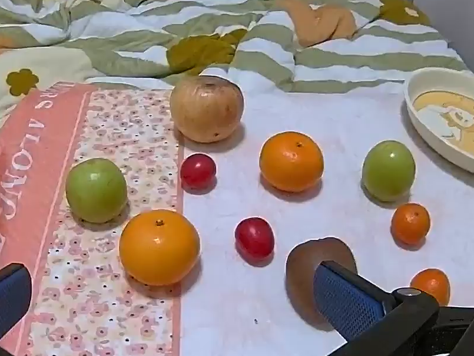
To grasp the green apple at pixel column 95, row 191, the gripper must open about 49 mm.
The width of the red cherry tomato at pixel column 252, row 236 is 30 mm.
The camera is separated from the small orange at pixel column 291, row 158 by 368 mm.
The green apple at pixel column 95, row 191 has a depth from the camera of 345 mm.
